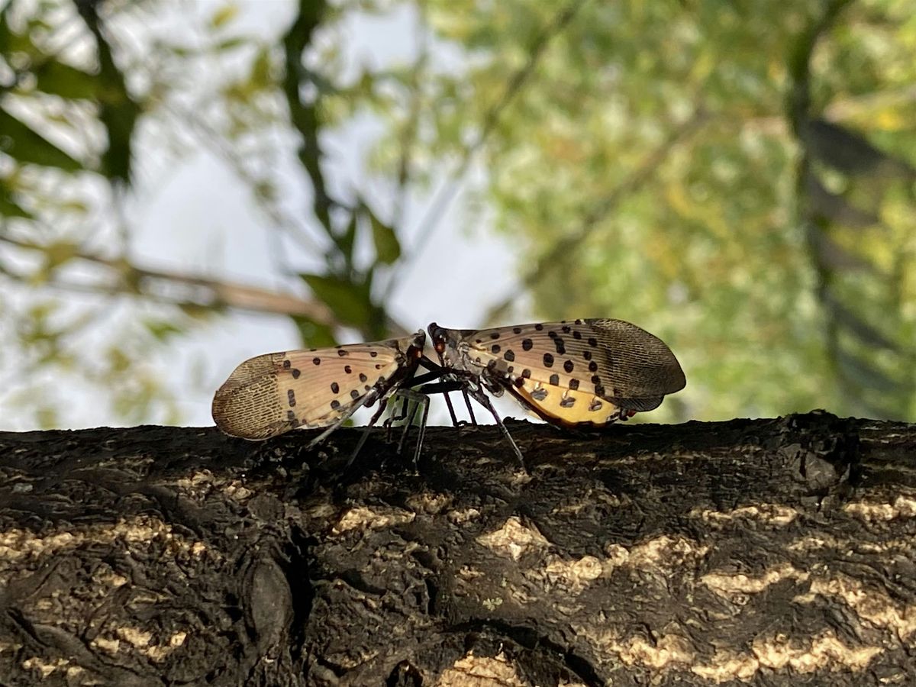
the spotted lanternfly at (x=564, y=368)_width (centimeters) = 1.0
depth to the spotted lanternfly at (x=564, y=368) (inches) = 4.8
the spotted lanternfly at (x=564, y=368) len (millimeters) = 25
